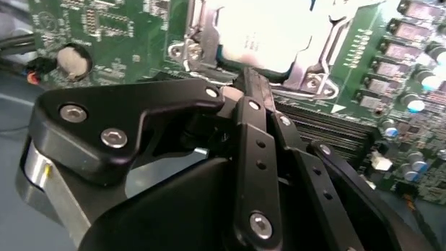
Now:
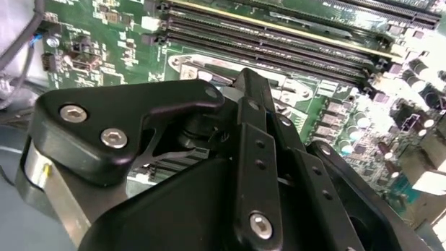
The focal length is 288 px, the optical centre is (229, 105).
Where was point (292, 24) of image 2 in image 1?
out of view
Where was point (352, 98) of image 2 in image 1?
out of view
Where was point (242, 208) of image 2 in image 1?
on the gripper
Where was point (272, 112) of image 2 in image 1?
on the gripper
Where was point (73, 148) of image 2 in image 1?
on the gripper
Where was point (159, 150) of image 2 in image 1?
on the gripper
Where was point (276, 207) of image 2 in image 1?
on the gripper
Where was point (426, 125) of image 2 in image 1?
out of view
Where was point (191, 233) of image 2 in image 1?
on the gripper
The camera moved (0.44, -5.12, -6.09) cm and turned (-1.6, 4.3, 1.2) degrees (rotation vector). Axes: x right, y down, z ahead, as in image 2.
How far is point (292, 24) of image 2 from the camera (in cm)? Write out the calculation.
Same point in image 1: out of view, so can't triangulate
Depth by eye ≈ 15.6 cm
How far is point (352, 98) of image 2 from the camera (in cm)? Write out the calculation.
Same point in image 1: out of view, so can't triangulate
Depth by eye ≈ 20.1 cm
